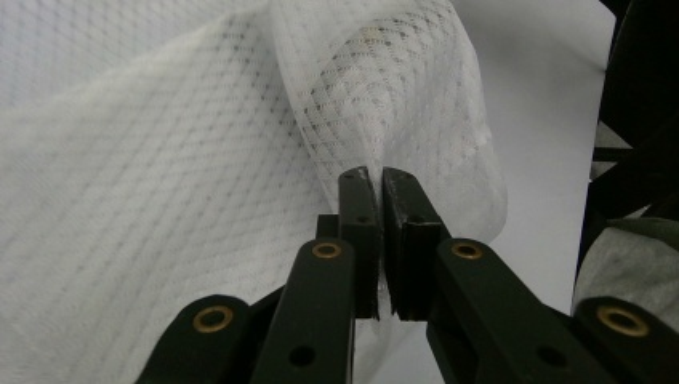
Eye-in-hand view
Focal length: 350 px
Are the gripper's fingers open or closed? They are nearly closed, pinching the fabric between them.
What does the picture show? A black robot gripper holds a fold of thin white fabric with a diamond-patterned mesh.
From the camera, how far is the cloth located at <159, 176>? 14.0 centimeters
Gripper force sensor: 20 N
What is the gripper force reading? The gripper force sensor reads 20 N.
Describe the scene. A black two-fingered gripper is pinching a piece of white, mesh-like fabric. The fabric spreads across the left and middle of the view over a pale, plain surface. Dark objects and some greyish material are visible along the right edge.
